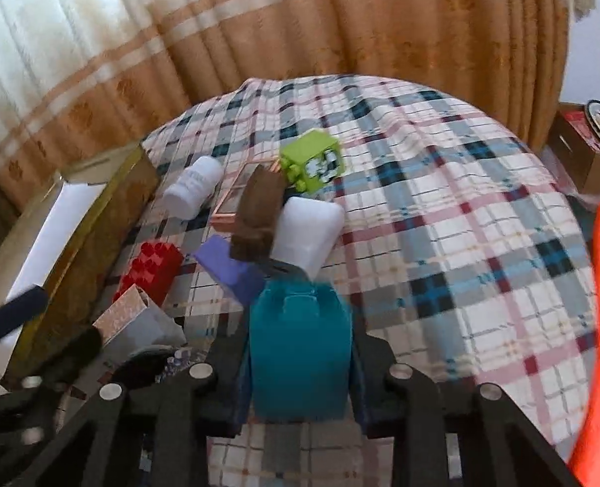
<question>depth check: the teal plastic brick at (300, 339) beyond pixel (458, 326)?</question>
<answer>nope</answer>
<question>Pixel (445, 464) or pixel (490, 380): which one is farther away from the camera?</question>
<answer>For pixel (445, 464) versus pixel (490, 380), the deeper object is pixel (490, 380).</answer>
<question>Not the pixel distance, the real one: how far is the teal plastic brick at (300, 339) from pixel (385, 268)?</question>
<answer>A string stretched from the teal plastic brick at (300, 339) to pixel (385, 268) would measure 9.9 centimeters.</answer>
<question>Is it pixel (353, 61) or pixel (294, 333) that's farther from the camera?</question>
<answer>Of pixel (353, 61) and pixel (294, 333), the one farther from the camera is pixel (353, 61).</answer>
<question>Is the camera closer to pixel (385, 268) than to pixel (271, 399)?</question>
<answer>nope</answer>
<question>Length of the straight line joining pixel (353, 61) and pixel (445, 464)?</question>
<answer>distance from pixel (353, 61) to pixel (445, 464) is roughly 63.7 centimeters</answer>
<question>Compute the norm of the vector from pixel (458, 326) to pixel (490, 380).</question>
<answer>The actual distance between pixel (458, 326) and pixel (490, 380) is close to 3.3 centimeters.</answer>
